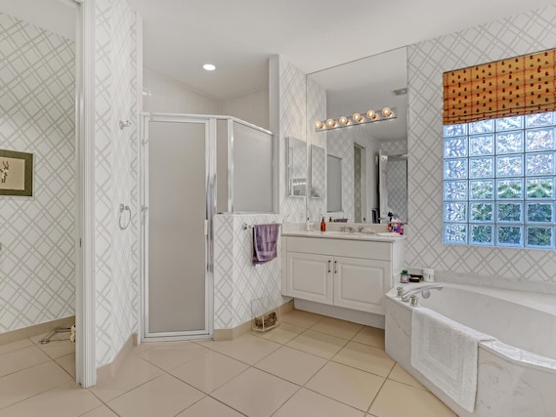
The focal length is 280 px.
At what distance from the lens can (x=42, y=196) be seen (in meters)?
2.57

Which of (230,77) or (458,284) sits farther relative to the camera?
(230,77)

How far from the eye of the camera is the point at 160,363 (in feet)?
6.79

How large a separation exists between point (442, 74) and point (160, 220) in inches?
117

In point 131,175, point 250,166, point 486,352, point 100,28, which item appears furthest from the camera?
point 250,166

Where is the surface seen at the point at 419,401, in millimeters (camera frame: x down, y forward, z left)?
(1163, 1737, -848)

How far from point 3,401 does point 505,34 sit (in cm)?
457

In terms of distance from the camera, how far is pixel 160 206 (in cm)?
243

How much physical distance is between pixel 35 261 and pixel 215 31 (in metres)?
2.74

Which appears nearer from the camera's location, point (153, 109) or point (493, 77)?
point (493, 77)

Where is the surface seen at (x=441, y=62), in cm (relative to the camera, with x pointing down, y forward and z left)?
(-141, 278, -156)

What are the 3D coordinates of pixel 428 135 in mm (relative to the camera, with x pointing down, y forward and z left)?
(-719, 2837, -1470)

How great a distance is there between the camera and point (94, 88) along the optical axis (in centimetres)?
177

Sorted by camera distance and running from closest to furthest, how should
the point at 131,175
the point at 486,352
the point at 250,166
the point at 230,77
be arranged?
1. the point at 486,352
2. the point at 131,175
3. the point at 250,166
4. the point at 230,77

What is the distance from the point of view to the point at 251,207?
2.85 metres

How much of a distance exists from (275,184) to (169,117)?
128 cm

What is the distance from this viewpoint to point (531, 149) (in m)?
2.48

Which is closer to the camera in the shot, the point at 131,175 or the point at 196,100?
the point at 131,175

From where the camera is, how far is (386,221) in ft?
10.1

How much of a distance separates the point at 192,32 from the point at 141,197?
1666 millimetres

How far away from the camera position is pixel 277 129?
3.14 metres

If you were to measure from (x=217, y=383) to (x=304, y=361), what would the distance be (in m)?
0.68

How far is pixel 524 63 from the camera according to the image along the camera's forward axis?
2452 mm
